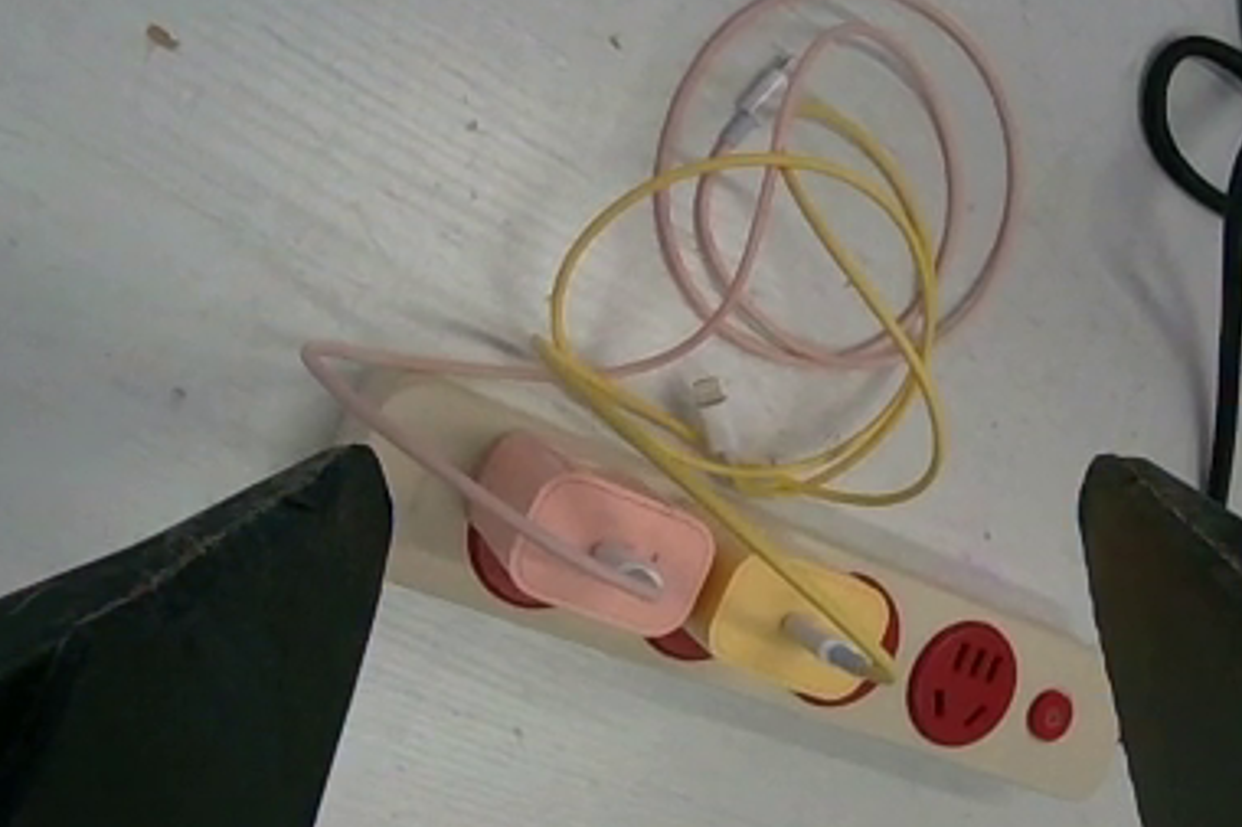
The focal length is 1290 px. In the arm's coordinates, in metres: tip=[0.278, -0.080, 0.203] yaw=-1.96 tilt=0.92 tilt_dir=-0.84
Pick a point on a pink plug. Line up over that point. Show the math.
Pink plug: at (589, 540)
Where the gripper would land: (380, 353)
Error right in the picture ≈ 0.026 m
Error up in the picture ≈ -0.035 m
Picture right, in the arm's axes = (cos(yaw), sin(yaw)) = (cos(-1.96), sin(-1.96)) = (-0.379, -0.925)
Picture up, in the arm's axes = (-sin(yaw), cos(yaw)) = (0.925, -0.379)
Move = error right * picture right + error up * picture up = 0.026 * (-0.379, -0.925) + (-0.035) * (0.925, -0.379) = (-0.042, -0.011) m
Goal = tip + move = (0.278, -0.080) + (-0.042, -0.011) = (0.236, -0.091) m
Length of the move = sqrt((-0.042)^2 + (-0.011)^2) = 0.043 m
Lined up already (within 0.02 m)? 0.043 >= 0.02, so no
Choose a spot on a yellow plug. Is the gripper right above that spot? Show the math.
Yellow plug: at (795, 622)
Where the gripper would land: (380, 353)
Error right in the picture ≈ 0.070 m
Error up in the picture ≈ -0.055 m
Picture right, in the arm's axes = (cos(yaw), sin(yaw)) = (cos(-1.96), sin(-1.96)) = (-0.379, -0.925)
Picture up, in the arm's axes = (-sin(yaw), cos(yaw)) = (0.925, -0.379)
Move = error right * picture right + error up * picture up = 0.070 * (-0.379, -0.925) + (-0.055) * (0.925, -0.379) = (-0.077, -0.044) m
Goal = tip + move = (0.278, -0.080) + (-0.077, -0.044) = (0.201, -0.124) m
Length of the move = sqrt((-0.077)^2 + (-0.044)^2) = 0.089 m
Lined up (within 0.02 m)? 0.089 >= 0.02, so no
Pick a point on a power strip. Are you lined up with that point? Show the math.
Power strip: at (982, 688)
Where the gripper would land: (380, 353)
Error right in the picture ≈ 0.159 m
Error up in the picture ≈ -0.101 m
Picture right, in the arm's axes = (cos(yaw), sin(yaw)) = (cos(-1.96), sin(-1.96)) = (-0.379, -0.925)
Picture up, in the arm's axes = (-sin(yaw), cos(yaw)) = (0.925, -0.379)
Move = error right * picture right + error up * picture up = 0.159 * (-0.379, -0.925) + (-0.101) * (0.925, -0.379) = (-0.154, -0.109) m
Goal = tip + move = (0.278, -0.080) + (-0.154, -0.109) = (0.124, -0.189) m
Length of the move = sqrt((-0.154)^2 + (-0.109)^2) = 0.189 m
Lined up (within 0.02 m)? 0.189 >= 0.02, so no
